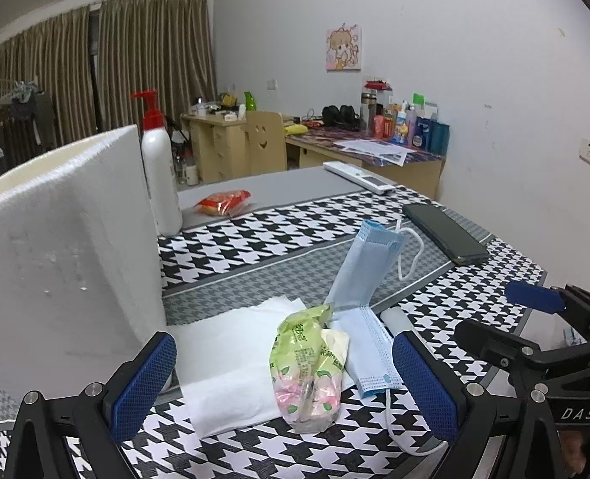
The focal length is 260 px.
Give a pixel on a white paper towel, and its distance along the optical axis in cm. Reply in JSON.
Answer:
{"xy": [231, 369], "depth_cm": 16.9}

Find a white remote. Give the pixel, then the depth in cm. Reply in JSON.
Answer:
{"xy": [361, 176], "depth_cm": 52.3}

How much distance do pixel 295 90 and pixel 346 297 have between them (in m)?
1.98

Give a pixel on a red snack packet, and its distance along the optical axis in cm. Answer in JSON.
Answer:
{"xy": [224, 203], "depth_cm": 37.8}

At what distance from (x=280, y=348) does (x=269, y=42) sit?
2.50 meters

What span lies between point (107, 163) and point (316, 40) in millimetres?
1869

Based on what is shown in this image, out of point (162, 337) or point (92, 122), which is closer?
point (162, 337)

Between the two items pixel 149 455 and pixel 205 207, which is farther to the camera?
pixel 205 207

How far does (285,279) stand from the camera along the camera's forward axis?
26.9 centimetres

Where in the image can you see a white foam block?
[47,267]

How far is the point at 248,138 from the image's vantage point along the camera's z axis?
1.29m

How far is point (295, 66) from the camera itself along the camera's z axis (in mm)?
1681

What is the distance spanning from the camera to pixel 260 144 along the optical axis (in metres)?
1.21

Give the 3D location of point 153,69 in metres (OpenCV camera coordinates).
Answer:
(-1.834, -2.323, 2.591)

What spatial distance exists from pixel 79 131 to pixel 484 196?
13.462 ft

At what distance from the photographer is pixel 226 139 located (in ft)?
5.62

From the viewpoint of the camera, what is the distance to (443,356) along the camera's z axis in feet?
0.60

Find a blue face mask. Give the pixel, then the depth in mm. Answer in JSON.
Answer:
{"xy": [361, 297], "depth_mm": 223}

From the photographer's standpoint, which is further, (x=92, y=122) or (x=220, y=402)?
(x=92, y=122)

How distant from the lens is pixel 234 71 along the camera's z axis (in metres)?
2.56

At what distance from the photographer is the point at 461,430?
0.05 m

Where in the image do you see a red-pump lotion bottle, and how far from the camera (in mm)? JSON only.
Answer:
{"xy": [159, 165], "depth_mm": 283}

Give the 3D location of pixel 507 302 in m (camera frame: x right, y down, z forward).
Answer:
(0.262, 0.071, 0.236)
